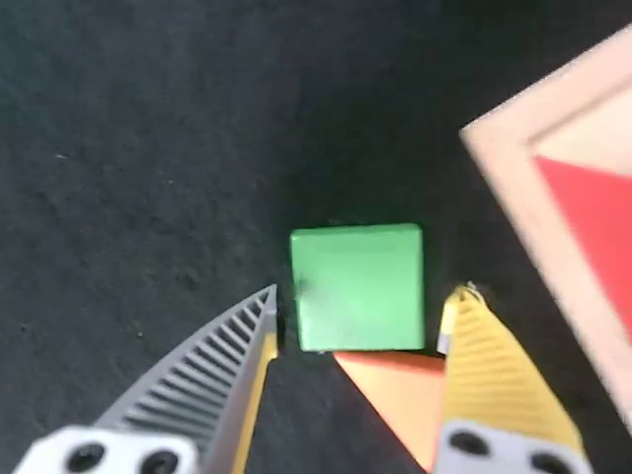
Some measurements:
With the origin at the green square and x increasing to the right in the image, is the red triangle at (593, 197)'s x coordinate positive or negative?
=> positive
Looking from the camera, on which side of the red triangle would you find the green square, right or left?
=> left
